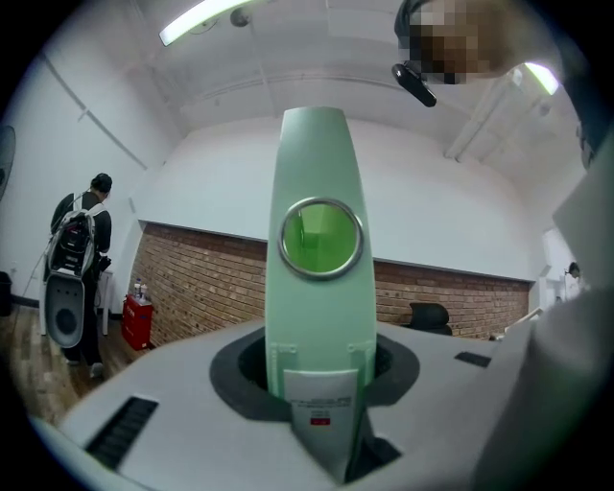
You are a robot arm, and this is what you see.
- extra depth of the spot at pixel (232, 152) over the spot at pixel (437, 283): 39 centimeters
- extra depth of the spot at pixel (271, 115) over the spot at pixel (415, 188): 43 centimeters
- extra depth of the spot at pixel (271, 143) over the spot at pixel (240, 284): 26 centimeters
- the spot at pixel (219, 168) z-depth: 127 centimeters
